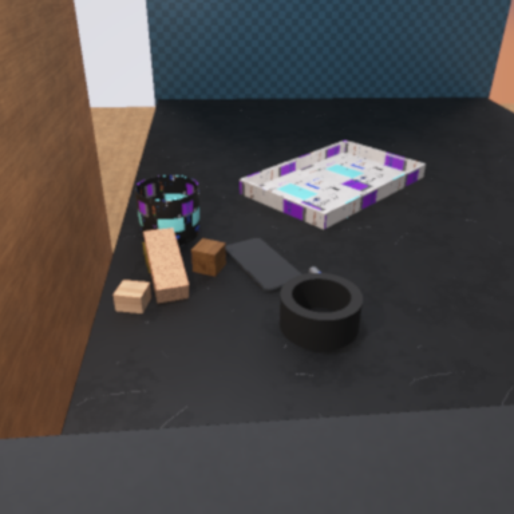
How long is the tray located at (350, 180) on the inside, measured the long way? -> About 338 mm.
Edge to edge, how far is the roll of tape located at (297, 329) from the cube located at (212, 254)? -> About 132 mm.
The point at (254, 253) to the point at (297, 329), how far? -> About 219 mm.
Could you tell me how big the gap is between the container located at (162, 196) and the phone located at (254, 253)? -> About 62 mm.
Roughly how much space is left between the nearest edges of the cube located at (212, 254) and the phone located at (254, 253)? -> About 13 mm.
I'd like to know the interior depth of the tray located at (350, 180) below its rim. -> About 26 mm.
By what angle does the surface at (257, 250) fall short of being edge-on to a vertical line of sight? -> About 90°.
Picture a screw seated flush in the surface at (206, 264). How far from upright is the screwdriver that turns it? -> About 90°.
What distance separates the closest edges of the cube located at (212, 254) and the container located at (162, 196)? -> About 56 mm.
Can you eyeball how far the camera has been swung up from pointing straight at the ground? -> About 59°.
